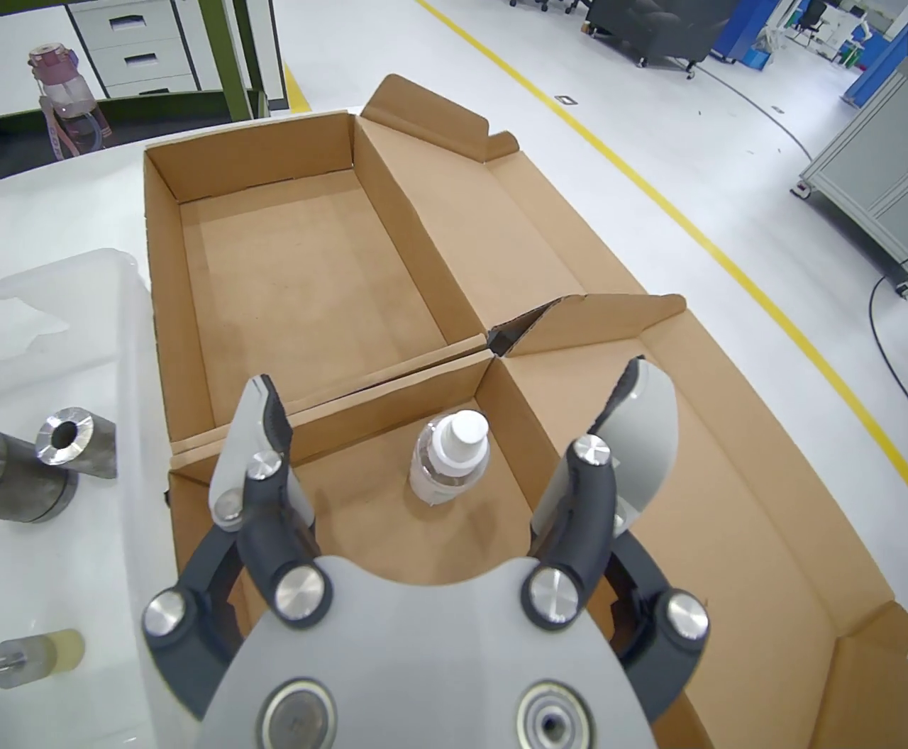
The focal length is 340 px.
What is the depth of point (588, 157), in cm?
170.5
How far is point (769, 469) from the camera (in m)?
0.291
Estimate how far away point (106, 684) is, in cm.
18.1
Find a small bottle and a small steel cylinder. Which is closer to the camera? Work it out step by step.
Small bottle: pixel (452, 445), depth ≈ 14.5 cm
Small steel cylinder: pixel (74, 437), depth ≈ 20.7 cm
Compare the depths: 14.5 < 20.7
Answer: small bottle
